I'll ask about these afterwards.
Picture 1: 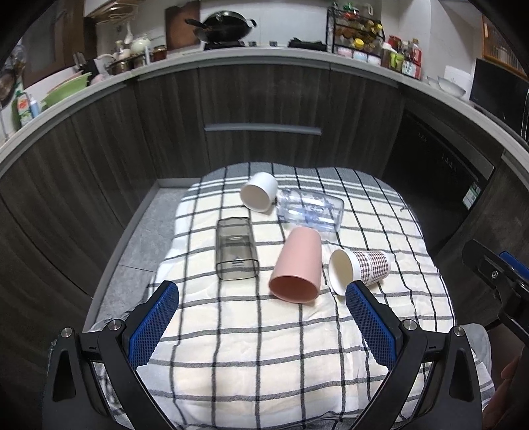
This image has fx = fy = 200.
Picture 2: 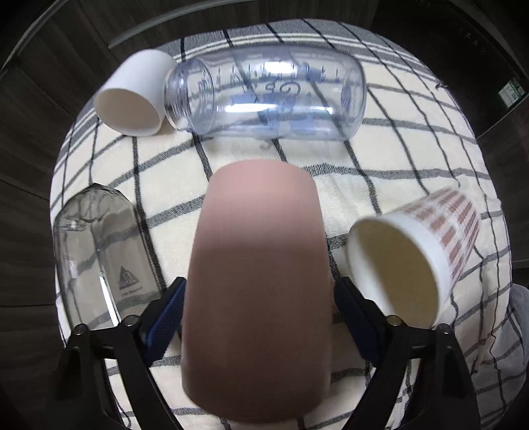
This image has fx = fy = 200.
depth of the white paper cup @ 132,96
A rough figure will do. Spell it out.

ten centimetres

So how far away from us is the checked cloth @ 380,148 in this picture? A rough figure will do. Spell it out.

fourteen centimetres

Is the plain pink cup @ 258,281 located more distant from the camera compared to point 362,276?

no

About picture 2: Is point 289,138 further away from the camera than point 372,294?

yes

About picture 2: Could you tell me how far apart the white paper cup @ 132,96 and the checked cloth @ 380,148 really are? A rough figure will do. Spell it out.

twenty centimetres

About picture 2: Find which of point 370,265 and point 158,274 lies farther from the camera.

point 158,274

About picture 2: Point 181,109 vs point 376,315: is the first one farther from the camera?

yes

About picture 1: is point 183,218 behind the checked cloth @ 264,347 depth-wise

yes

